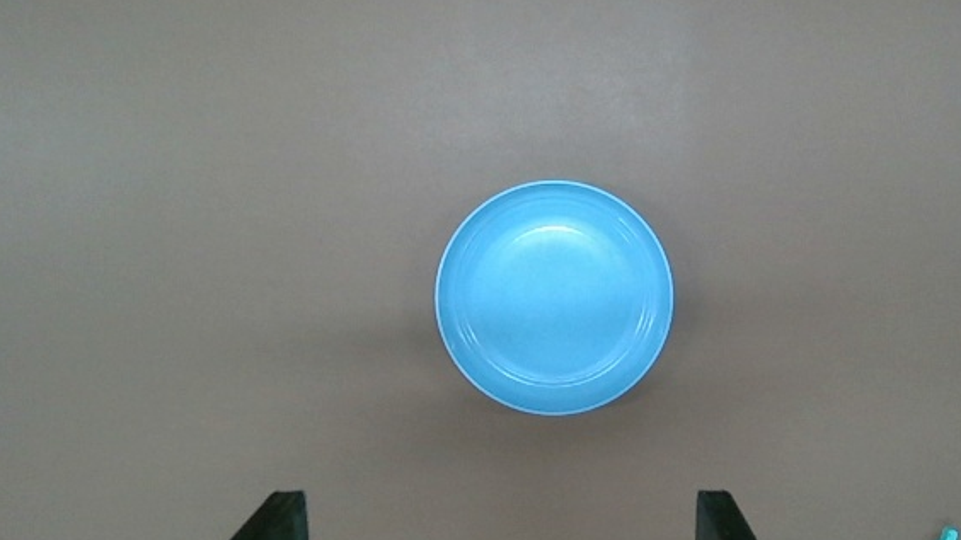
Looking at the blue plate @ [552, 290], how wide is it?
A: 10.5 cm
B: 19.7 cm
B
